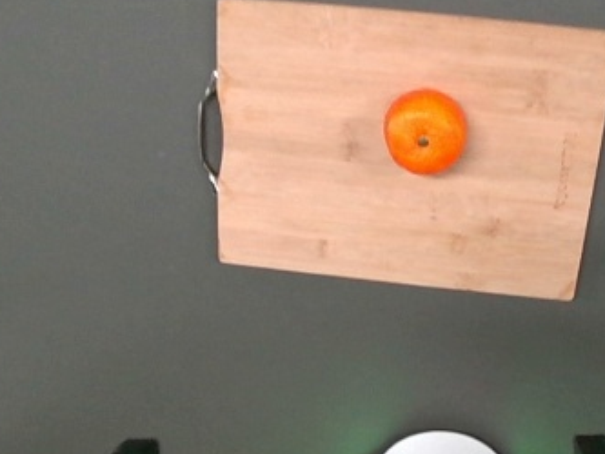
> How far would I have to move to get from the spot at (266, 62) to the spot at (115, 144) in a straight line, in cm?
16.6 cm
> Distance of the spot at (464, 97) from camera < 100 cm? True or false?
true
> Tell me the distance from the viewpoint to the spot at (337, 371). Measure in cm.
70.0 cm
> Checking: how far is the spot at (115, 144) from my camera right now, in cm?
67.2 cm
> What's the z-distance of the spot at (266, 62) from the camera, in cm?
60.3 cm
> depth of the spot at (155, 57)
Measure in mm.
636 mm
